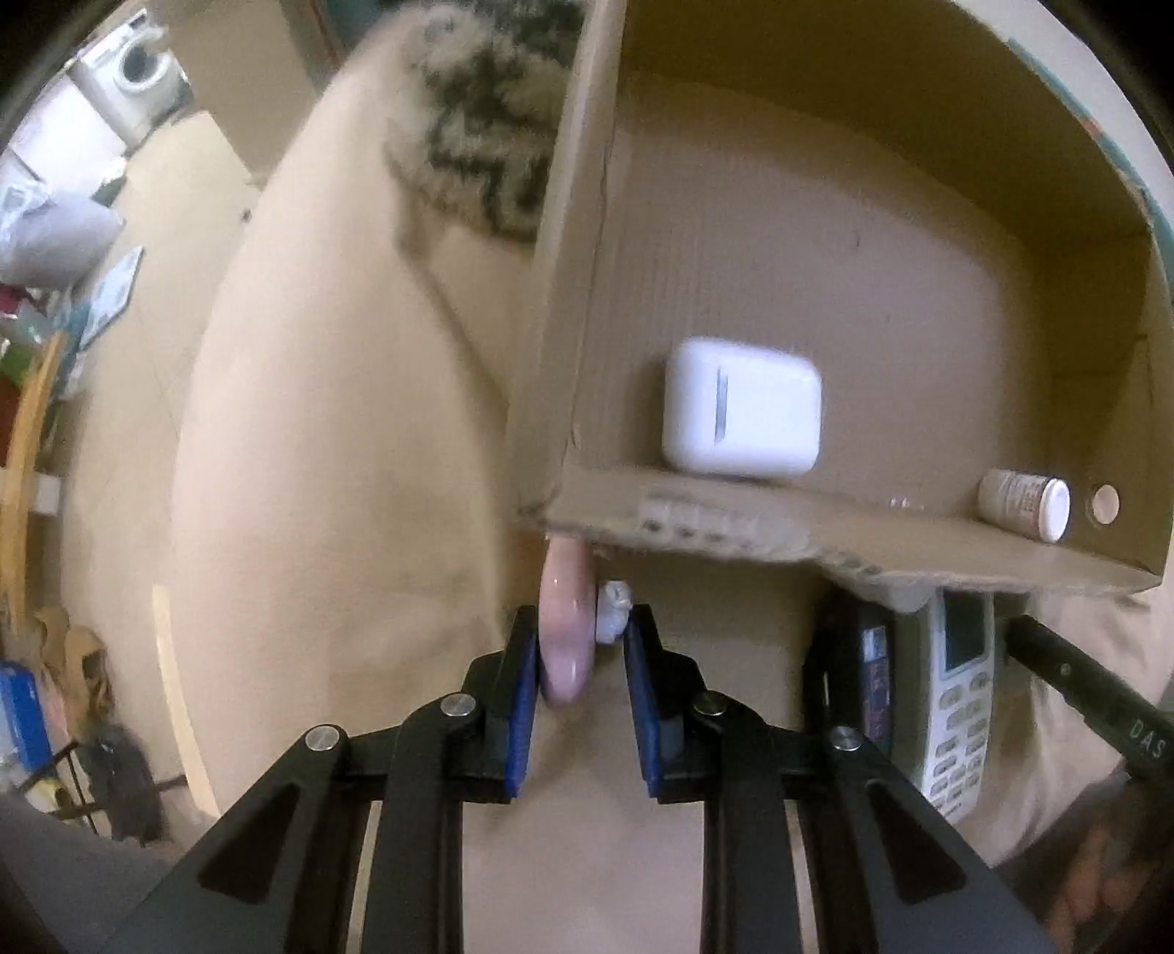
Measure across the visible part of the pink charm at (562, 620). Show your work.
Actual size: about 1.3 cm
Edges: (538, 620), (595, 620)
Apparent size = 595 - 538 = 57 px
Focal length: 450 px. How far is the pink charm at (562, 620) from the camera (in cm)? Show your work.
Depth = focal length * actual size / apparent size = 450 * 1.3 / 57 = 10.3 cm
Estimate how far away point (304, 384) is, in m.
0.14
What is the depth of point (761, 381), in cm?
12.6
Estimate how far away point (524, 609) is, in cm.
11.4
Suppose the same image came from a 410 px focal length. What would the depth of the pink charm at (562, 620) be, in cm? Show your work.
Depth = focal length * actual size / apparent size = 410 * 1.3 / 57 = 9.4 cm
